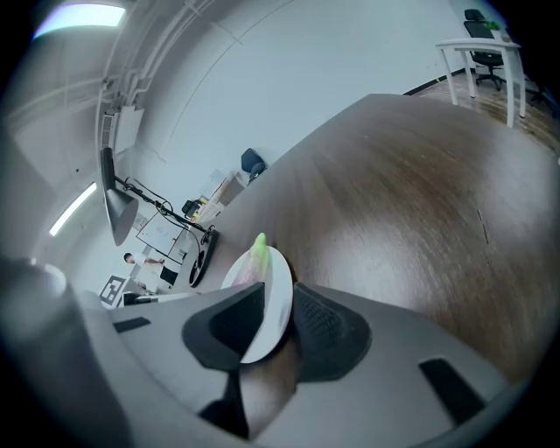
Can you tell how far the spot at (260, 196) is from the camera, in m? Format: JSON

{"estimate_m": 0.362}

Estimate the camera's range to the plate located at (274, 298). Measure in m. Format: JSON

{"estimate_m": 0.143}

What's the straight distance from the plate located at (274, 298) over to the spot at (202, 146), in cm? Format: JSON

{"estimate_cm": 272.5}

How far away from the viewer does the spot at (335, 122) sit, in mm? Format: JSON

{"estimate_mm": 305}

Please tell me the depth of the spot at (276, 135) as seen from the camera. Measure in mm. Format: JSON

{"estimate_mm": 1855}

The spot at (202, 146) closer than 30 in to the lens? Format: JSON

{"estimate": false}

